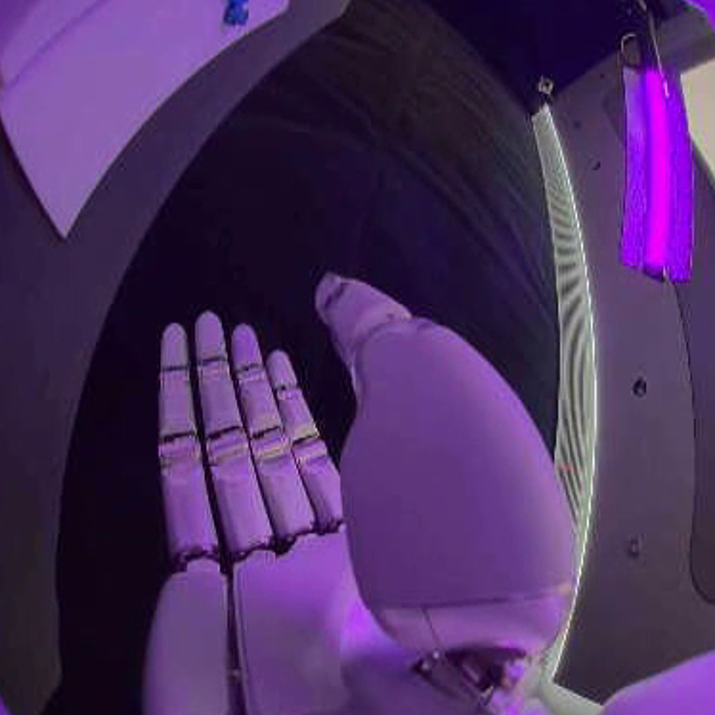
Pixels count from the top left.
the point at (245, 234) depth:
59.9 centimetres
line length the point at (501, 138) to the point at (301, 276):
145.2 centimetres
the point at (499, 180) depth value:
109.9 centimetres
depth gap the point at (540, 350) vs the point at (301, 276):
40.3 centimetres
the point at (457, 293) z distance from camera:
85.4 centimetres
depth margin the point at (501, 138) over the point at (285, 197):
55.4 centimetres
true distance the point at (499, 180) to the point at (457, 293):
71.1 centimetres
